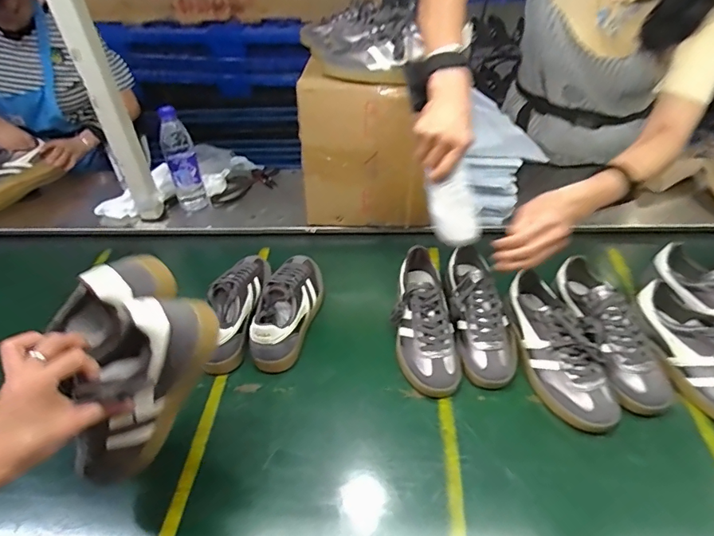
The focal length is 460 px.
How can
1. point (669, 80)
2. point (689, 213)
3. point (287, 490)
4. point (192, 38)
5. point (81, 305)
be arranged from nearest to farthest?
point (81, 305) → point (287, 490) → point (669, 80) → point (689, 213) → point (192, 38)

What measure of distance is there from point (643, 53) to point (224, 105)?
4.480ft

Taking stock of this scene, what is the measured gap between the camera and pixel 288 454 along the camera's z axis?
2.056 feet

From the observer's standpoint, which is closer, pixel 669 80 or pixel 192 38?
pixel 669 80

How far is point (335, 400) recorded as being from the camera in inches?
27.06

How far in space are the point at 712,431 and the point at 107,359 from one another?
774 millimetres

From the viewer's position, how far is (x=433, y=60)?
638 mm

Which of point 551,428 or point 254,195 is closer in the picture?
point 551,428

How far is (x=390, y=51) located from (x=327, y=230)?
0.366 m

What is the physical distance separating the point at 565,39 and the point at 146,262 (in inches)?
30.28

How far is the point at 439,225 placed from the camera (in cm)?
65.9

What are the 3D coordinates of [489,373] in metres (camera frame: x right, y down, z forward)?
(0.196, 0.156, 0.676)

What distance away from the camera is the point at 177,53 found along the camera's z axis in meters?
1.579

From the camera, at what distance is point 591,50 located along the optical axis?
2.567 ft

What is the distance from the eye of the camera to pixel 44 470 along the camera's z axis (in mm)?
600

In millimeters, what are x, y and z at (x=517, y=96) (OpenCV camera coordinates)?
(369, -394, 1052)

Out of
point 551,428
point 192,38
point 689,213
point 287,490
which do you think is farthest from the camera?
point 192,38

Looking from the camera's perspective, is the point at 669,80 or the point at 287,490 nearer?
the point at 287,490

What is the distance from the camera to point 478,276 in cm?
73.5

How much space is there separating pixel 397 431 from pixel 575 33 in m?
0.716

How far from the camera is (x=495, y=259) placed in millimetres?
666

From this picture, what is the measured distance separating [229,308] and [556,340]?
0.500 meters

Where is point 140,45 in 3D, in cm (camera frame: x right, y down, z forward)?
(-72.4, -74.5, 153.3)
